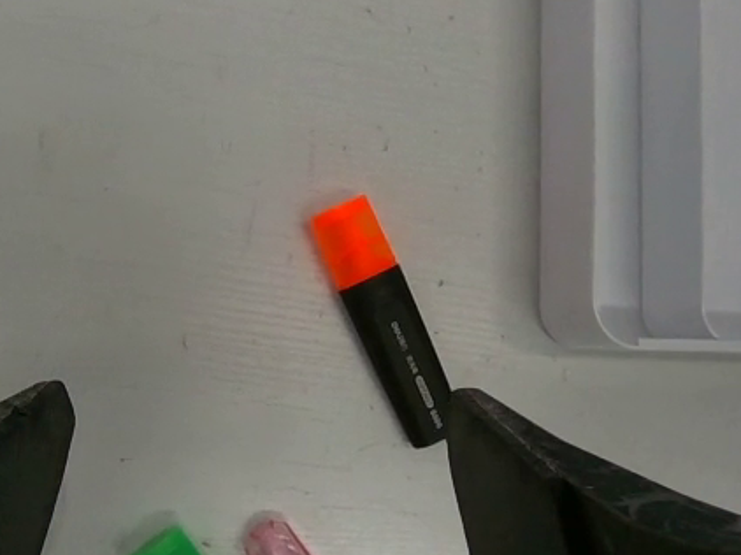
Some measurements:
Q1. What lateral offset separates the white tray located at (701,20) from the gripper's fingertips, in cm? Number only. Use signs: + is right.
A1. 19.8

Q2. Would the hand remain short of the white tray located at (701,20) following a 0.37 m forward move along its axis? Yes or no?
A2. no

